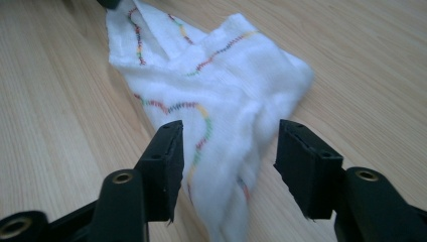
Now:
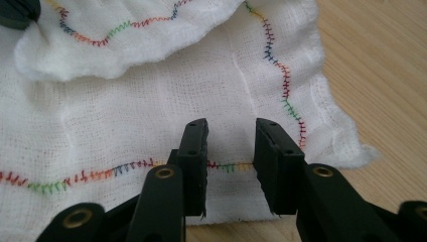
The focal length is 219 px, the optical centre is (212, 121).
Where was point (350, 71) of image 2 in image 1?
[408, 116]
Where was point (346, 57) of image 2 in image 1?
[404, 106]
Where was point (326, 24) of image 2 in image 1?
[386, 82]
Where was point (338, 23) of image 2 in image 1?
[396, 82]
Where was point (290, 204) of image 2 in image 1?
on the gripper
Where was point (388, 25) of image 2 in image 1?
out of view
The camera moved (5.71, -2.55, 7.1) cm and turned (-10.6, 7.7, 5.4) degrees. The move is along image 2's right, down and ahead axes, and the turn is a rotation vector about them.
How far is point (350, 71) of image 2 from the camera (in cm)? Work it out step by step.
Match in image 1: (408, 116)
Lens distortion: small
Corrected for the turn = (408, 116) rotated by (10.6, -7.7, -5.4) degrees = (362, 61)
Disparity in x = 362 - 350 = 12 px
Pixels from centre = 362 - 212 = 150 px
Depth = (focal length * move right - pixels from centre * move ahead) / disparity = (219 * 5.71 - 150 * 7.1) / 12 = (1250.49 - 1065) / 12 = 185.49 / 12 = 15.5 cm
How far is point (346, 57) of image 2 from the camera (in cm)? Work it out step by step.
Match in image 1: (404, 106)
Lens distortion: small
Corrected for the turn = (404, 106) rotated by (10.6, -7.7, -5.4) degrees = (359, 52)
Disparity in x = 359 - 346 = 13 px
Pixels from centre = 359 - 212 = 147 px
Depth = (focal length * move right - pixels from centre * move ahead) / disparity = (219 * 5.71 - 147 * 7.1) / 13 = (1250.49 - 1043.7) / 13 = 206.79 / 13 = 15.9 cm
